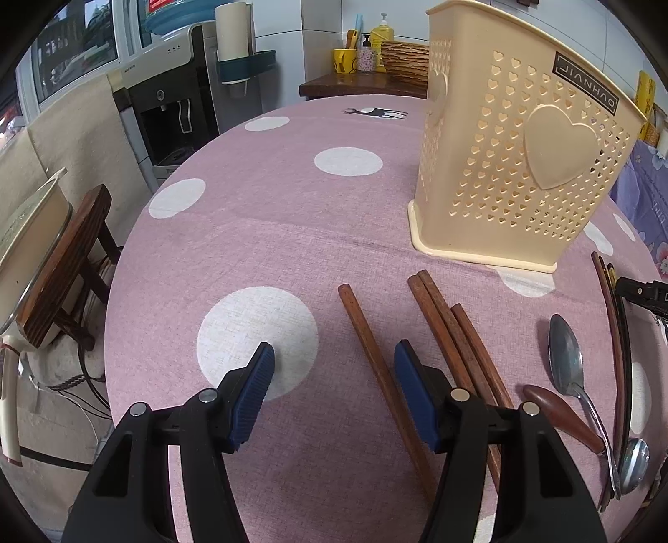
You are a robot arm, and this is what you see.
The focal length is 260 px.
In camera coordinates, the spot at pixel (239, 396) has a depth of 0.075m.
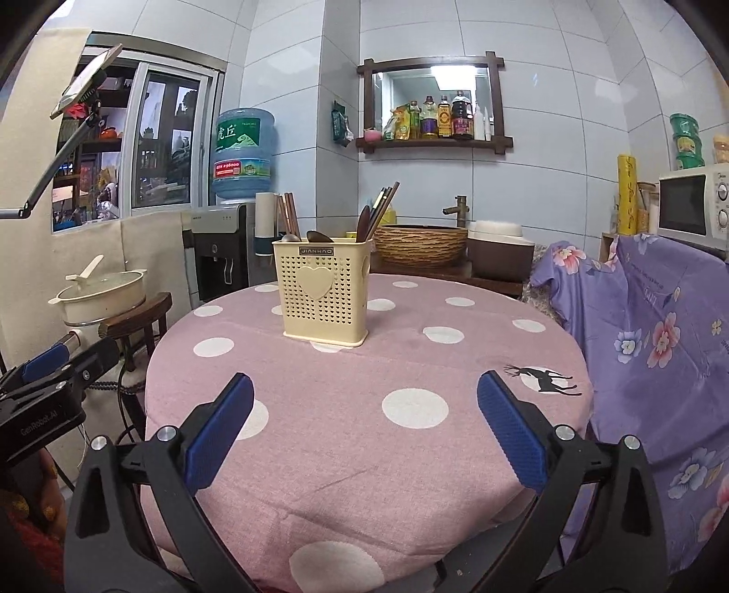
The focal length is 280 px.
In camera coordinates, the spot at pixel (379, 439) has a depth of 0.234m.
